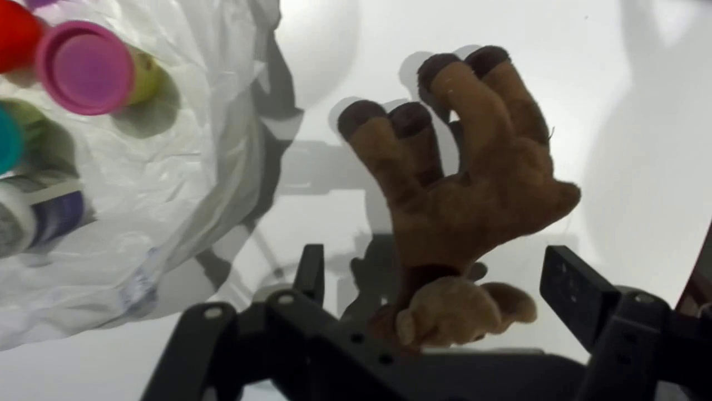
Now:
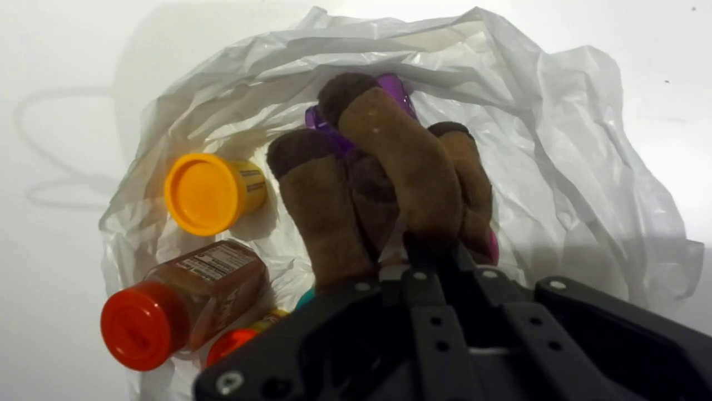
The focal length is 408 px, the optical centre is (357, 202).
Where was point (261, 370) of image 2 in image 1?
on the gripper
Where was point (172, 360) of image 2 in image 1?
out of view
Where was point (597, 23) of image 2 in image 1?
out of view
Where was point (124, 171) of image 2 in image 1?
out of view
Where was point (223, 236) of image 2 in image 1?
out of view
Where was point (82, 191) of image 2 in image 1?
out of view
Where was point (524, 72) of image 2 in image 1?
out of view
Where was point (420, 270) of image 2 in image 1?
on the gripper
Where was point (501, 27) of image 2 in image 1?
out of view
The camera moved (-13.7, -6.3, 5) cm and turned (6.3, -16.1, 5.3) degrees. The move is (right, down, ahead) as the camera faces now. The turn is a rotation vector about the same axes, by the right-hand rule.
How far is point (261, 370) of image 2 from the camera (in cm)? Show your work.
Same point in image 1: it moves with the camera, so can't triangulate
Depth ≈ 8.7 cm
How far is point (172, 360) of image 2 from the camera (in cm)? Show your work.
Same point in image 1: out of view, so can't triangulate
Depth ≈ 23.5 cm
